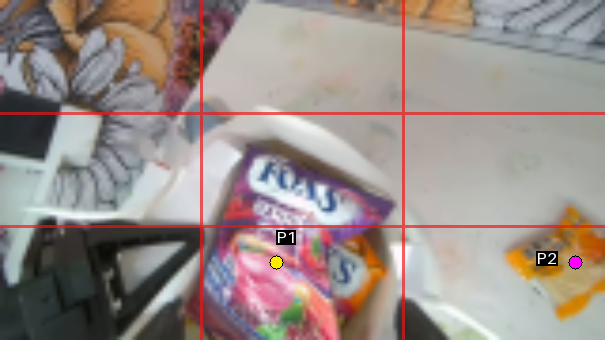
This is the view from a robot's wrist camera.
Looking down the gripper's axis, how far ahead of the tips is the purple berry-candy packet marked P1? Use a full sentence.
Looking down the gripper's axis, the fingertips are behind the purple berry-candy packet marked P1 by 0.101 m.
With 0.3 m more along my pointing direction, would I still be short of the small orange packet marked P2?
no
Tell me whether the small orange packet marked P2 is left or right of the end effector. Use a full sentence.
To reach the small orange packet marked P2, the hand has to go right.
